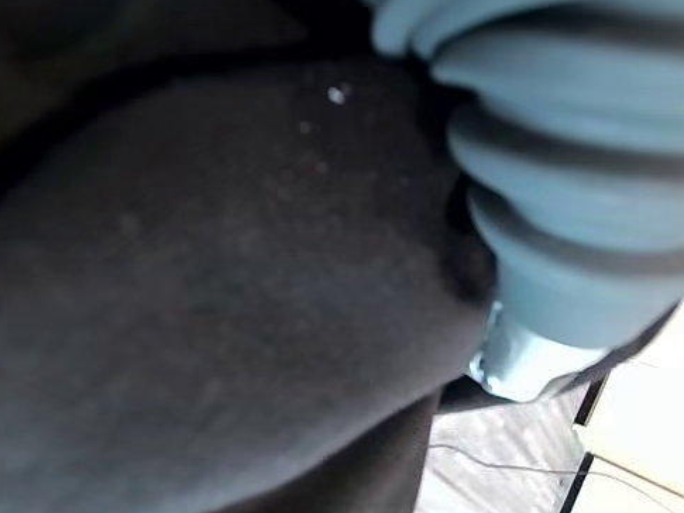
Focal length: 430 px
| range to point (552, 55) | 5.4 cm. |
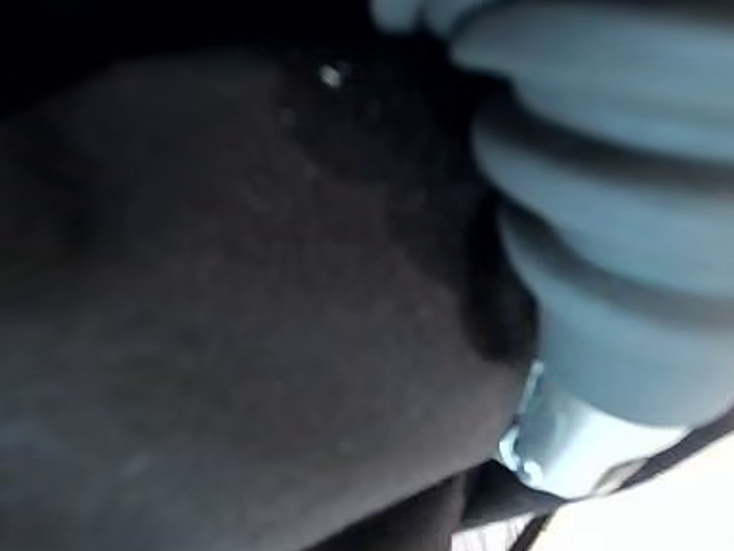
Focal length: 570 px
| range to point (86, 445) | 6.0 cm. |
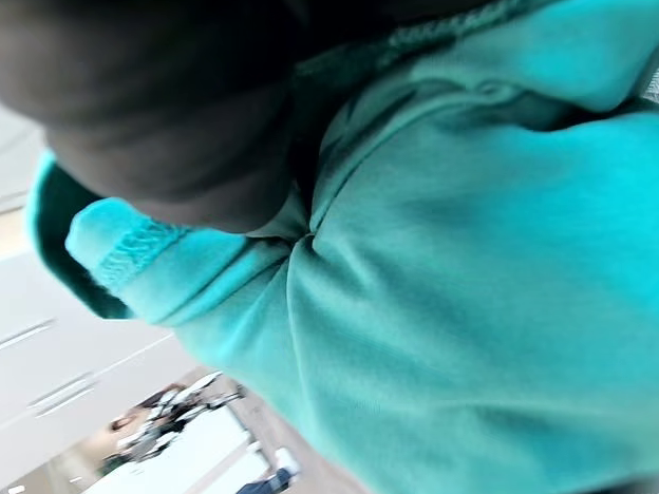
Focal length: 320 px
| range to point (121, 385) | 117.0 cm. |
